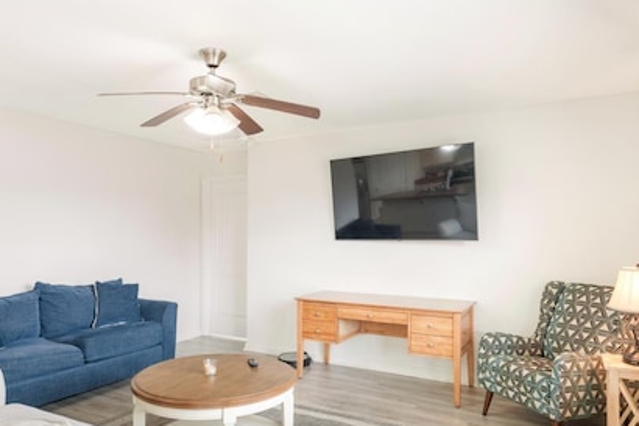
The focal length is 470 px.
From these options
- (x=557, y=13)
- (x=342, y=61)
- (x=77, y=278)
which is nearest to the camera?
(x=557, y=13)

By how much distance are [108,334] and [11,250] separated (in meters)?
1.16

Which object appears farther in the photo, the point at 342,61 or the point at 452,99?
the point at 452,99

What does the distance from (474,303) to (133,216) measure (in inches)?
144

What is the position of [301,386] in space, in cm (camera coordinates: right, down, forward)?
(-16, 152, 397)

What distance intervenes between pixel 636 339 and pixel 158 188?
4750 millimetres

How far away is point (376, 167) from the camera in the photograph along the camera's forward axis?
4.49m

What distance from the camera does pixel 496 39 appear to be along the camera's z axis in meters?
2.72

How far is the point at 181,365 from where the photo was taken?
2.87 metres

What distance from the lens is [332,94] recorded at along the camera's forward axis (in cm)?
367

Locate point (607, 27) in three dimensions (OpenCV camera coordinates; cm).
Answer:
(150, -96, 261)

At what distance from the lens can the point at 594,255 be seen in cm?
374

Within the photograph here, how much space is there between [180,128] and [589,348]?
13.4 feet

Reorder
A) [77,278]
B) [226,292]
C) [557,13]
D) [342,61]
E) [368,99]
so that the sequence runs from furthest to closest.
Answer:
[226,292] → [77,278] → [368,99] → [342,61] → [557,13]

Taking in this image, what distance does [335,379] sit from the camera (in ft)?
13.7

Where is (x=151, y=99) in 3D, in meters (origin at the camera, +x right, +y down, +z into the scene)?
(-1.36, -0.91, 3.81)

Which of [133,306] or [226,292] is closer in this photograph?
[133,306]

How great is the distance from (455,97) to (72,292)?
3.65 m

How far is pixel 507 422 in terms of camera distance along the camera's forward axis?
3207mm

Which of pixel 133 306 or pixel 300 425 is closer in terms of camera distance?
pixel 300 425

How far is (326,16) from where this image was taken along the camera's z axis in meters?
2.43

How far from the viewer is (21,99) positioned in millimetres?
3727

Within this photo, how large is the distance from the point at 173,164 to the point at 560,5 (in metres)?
4.46
